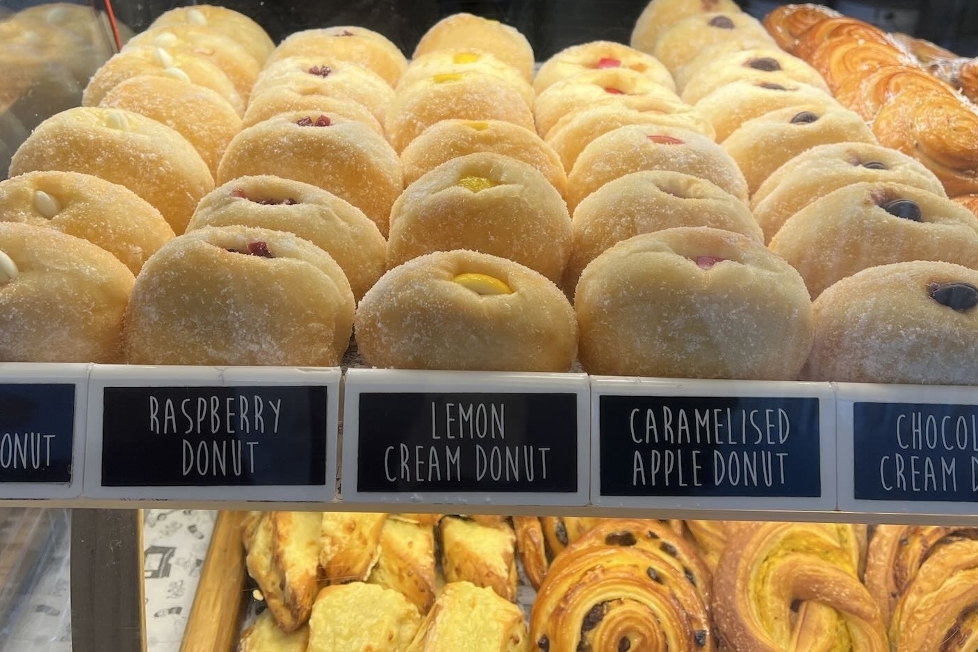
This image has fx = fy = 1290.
the black label sign at (709,447) estimated length ... 8.1cm
depth to the sugar-coated donut at (5,297) ... 47.9cm
